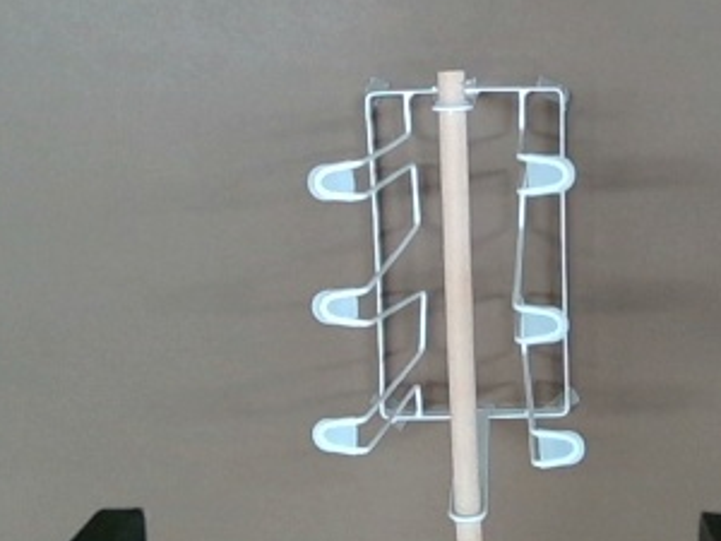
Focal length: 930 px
What's the distance to the spot at (78, 239) from the camera position, in m?
0.688 metres.
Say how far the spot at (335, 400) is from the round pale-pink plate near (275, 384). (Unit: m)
Not in this picture.
Can you see the cup holder?
Yes.
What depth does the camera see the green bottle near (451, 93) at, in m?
Not in view.
